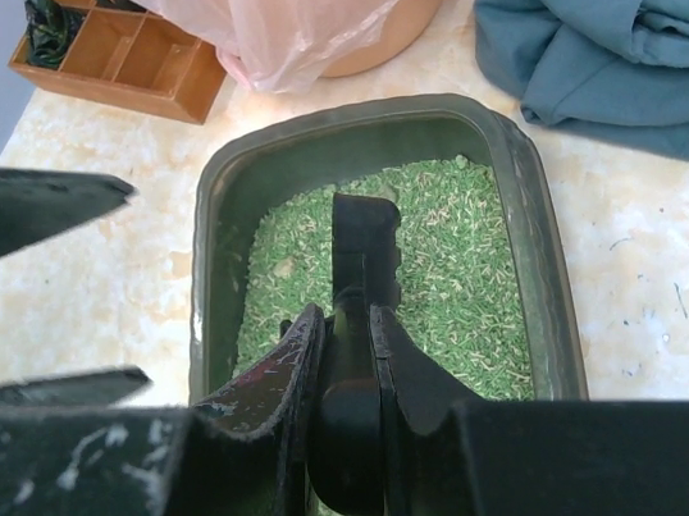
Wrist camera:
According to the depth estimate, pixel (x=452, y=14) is 459mm from the camera.
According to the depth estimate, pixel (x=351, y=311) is 153mm from the camera.
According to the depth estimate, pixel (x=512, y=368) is 338mm from the camera.
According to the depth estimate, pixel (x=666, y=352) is 328mm from the camera.
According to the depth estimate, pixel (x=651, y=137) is 352mm from the camera.
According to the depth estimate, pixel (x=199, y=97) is 508mm from the camera.
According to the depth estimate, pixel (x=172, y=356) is 459mm from the camera.
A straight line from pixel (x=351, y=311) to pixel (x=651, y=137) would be 316mm long.
